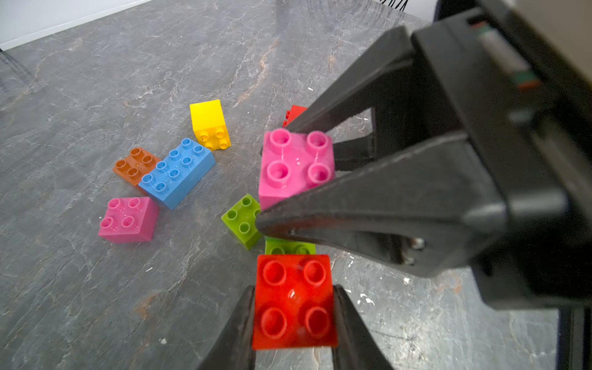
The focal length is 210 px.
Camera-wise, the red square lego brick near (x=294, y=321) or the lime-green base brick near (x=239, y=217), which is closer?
the red square lego brick
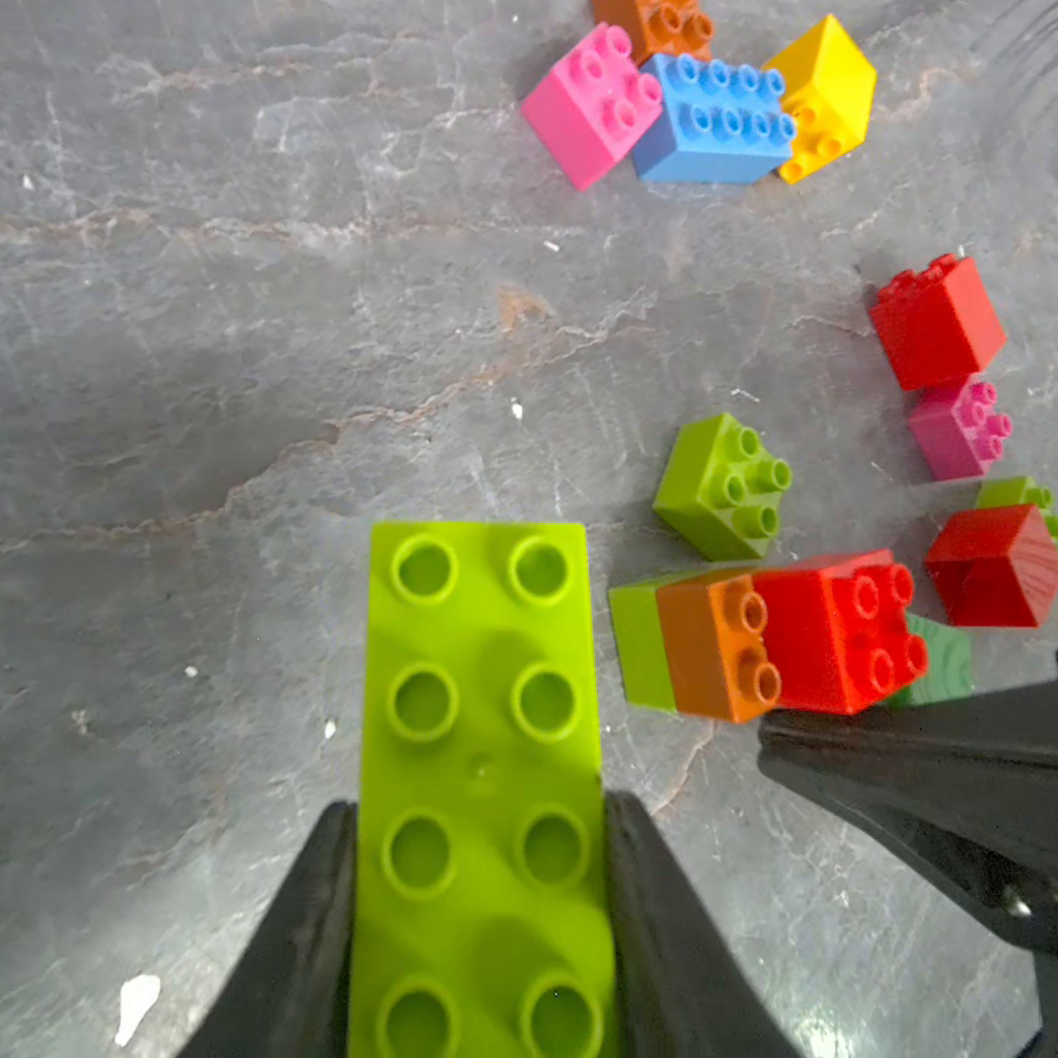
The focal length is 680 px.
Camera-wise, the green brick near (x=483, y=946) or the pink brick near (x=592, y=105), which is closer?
the green brick
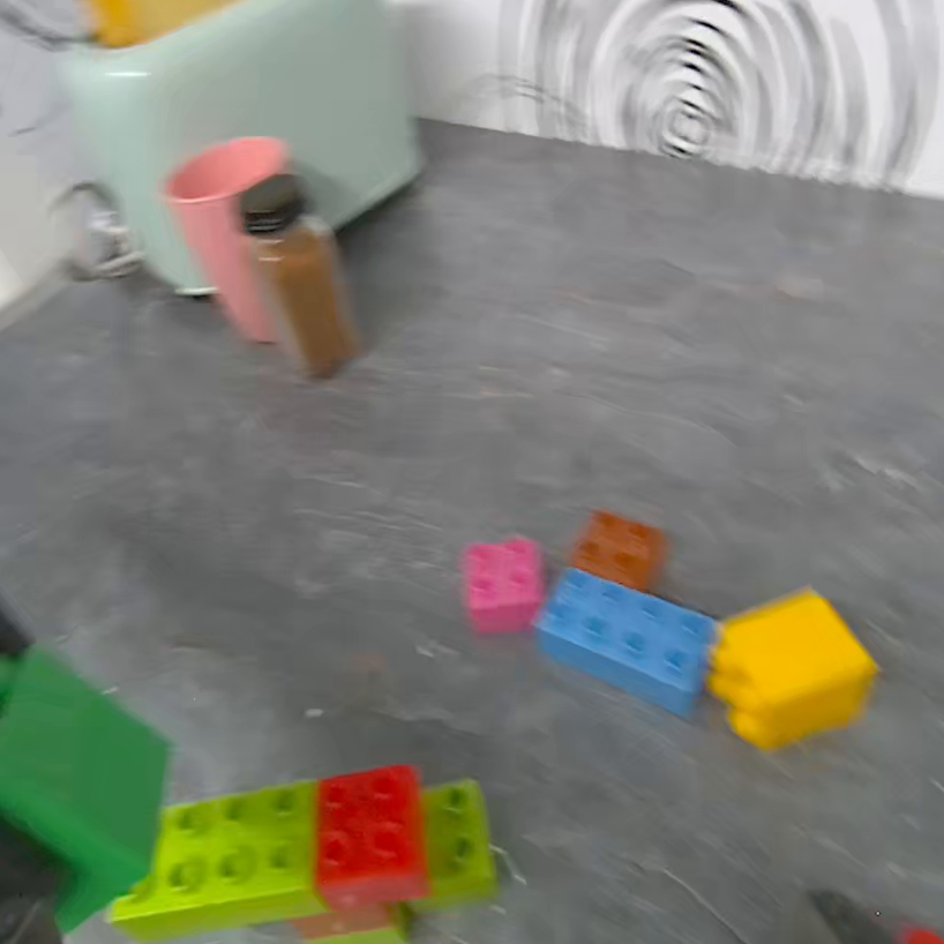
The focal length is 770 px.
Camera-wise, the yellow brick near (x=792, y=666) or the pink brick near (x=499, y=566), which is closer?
the yellow brick
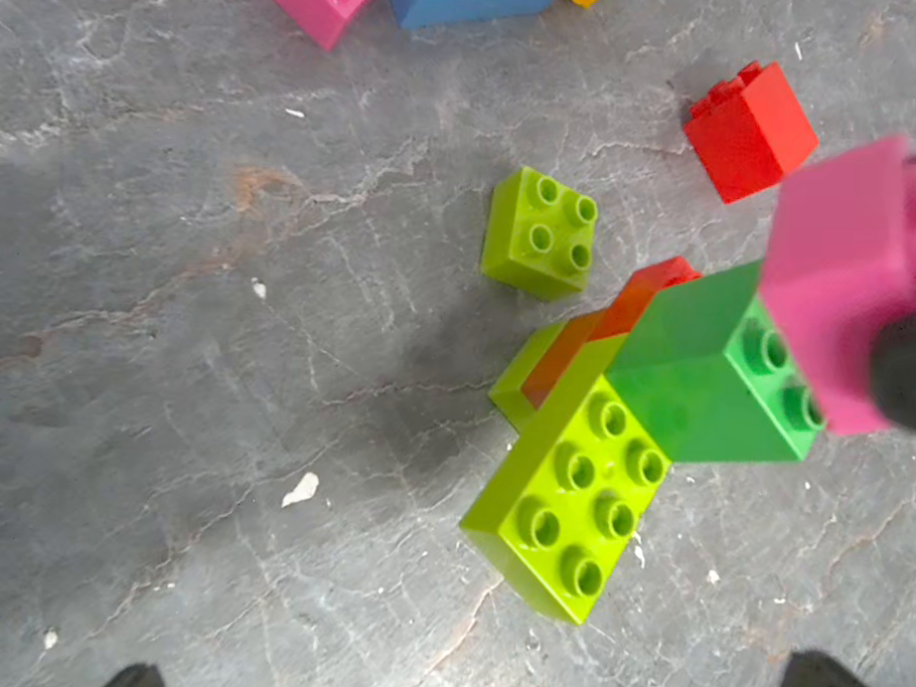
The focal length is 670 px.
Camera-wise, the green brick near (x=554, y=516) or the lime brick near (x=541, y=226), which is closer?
the green brick
